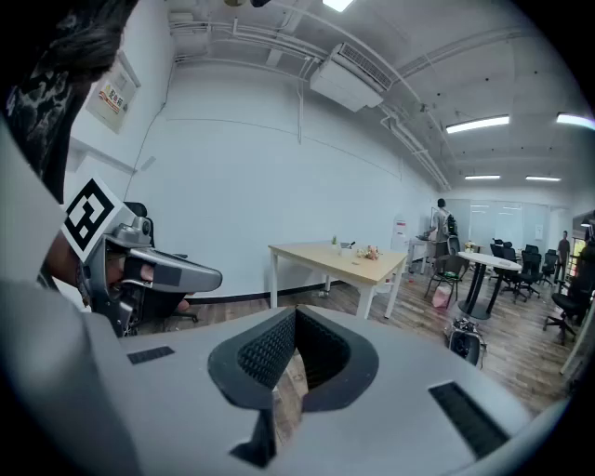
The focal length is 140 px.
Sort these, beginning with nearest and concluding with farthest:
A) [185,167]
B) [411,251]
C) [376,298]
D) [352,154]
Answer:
[185,167] → [376,298] → [352,154] → [411,251]

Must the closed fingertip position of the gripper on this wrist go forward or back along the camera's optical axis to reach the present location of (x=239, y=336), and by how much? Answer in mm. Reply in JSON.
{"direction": "back", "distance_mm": 48}

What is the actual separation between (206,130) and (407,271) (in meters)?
4.51

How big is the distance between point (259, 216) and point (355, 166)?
179.5 centimetres

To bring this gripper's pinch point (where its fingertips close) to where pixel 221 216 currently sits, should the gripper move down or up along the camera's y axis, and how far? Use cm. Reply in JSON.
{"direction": "up", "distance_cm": 28.1}

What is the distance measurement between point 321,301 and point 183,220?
188.7 cm

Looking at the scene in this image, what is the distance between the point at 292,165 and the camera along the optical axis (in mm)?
1665

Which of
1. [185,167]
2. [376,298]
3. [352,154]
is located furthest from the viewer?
[352,154]

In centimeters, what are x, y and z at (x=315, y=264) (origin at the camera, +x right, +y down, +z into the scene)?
(12.4, 17.7, 89.1)

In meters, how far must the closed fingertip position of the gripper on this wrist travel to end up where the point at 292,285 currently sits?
1.87

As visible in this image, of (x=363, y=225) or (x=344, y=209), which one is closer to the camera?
(x=344, y=209)

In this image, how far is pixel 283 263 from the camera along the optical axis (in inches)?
69.81

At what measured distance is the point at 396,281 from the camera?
1.24 m

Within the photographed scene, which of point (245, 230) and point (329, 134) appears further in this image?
point (329, 134)

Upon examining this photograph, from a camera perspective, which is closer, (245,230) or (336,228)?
(245,230)

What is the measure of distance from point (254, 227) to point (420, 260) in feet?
16.86

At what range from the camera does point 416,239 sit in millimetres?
2980

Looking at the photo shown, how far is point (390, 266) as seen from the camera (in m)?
0.80

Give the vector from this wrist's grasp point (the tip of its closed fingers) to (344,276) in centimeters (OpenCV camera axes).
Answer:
(26.9, 16.3, 62.2)

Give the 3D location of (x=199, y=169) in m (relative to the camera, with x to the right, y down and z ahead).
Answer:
(-1.041, -0.725, 1.243)

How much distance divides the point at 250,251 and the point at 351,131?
2.57 meters

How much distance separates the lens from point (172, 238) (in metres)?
1.21

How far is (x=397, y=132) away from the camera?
6.270 feet

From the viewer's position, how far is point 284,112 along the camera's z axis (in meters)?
1.52

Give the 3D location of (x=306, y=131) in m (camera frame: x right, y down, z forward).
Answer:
(0.138, -1.478, 1.687)

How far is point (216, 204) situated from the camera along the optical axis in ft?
4.49

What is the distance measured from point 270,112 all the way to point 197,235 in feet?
5.75
